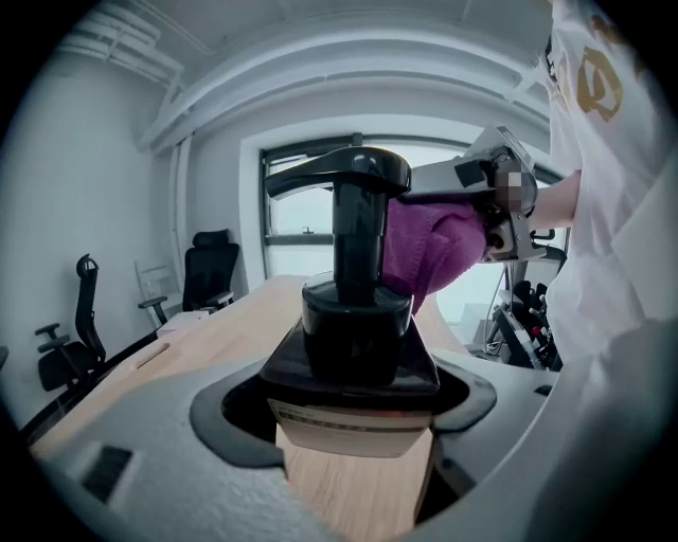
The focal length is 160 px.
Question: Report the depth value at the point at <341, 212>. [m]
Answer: About 0.073 meters from the camera.

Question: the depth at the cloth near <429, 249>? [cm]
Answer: 9.2 centimeters from the camera.

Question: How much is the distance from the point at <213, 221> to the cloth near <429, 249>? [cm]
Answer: 169.3 centimeters or so.

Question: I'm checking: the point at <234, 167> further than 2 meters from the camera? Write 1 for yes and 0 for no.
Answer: 0

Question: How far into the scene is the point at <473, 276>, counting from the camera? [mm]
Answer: It's roughly 1222 millimeters from the lens.

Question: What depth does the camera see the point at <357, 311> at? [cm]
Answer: Somewhere near 6.6 centimeters.

